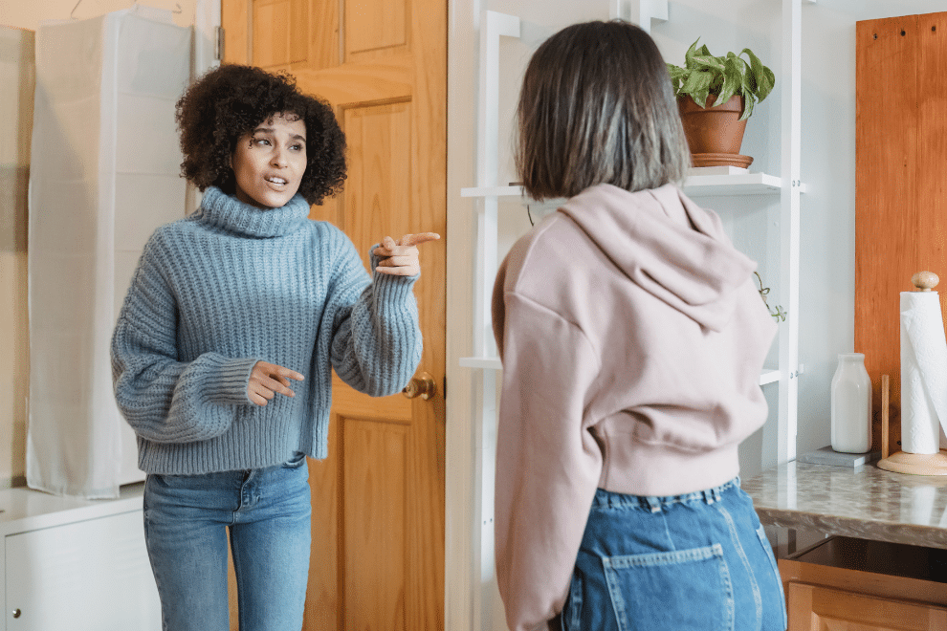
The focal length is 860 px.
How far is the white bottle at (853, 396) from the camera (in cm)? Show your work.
Endpoints: (852, 352), (851, 453)
True span ≈ 20.3 cm
Span in the image = √((852 − 851)² + (453 − 352)²) = 101 px
Distance from the camera = focal length × true span ÷ span in the image = 860 × 20.3 ÷ 101 = 172.9 cm
